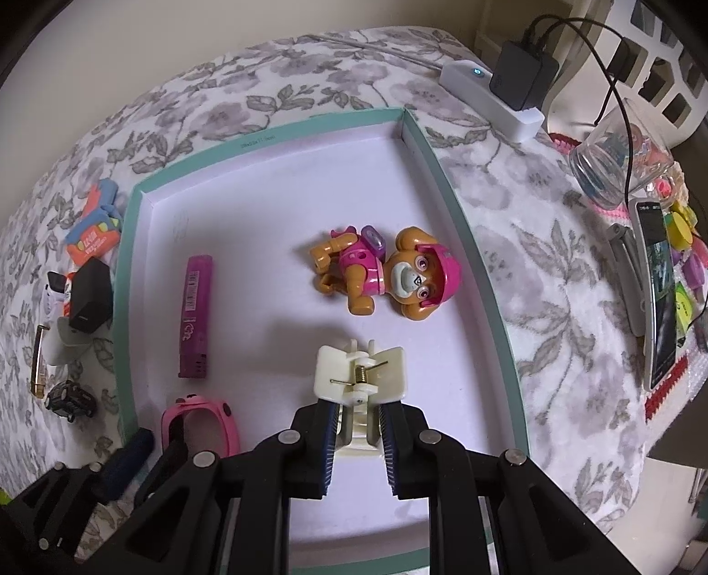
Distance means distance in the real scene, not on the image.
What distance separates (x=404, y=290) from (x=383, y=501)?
12.2 cm

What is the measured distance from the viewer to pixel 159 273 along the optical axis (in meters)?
0.177

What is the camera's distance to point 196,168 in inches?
7.38

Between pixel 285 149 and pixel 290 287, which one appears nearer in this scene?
pixel 290 287

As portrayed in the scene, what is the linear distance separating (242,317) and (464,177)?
0.191 metres

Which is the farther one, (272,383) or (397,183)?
(397,183)

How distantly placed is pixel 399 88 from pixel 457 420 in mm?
301

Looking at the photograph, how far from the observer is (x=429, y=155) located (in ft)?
0.566

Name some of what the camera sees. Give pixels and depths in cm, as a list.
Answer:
- power strip [492,98]: 20.1 cm
- cream plastic clip [359,375]: 10.3 cm
- pink wristwatch [201,420]: 14.3 cm
- pink toy dog [382,272]: 14.2 cm
- purple lighter [195,318]: 15.3 cm
- teal-rimmed white tray [127,271]: 15.8 cm

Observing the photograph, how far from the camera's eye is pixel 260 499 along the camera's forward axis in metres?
0.048

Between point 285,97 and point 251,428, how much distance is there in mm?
296

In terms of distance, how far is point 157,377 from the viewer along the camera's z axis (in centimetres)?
15.3

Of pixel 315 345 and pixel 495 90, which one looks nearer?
pixel 315 345

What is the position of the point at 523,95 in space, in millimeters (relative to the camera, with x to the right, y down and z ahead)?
(148, -175, 171)

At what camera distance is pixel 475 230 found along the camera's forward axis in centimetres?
18.2

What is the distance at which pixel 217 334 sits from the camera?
0.527 ft

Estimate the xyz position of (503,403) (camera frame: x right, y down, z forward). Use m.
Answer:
(0.086, 0.065, 0.134)

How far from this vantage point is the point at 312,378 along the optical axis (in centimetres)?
15.1
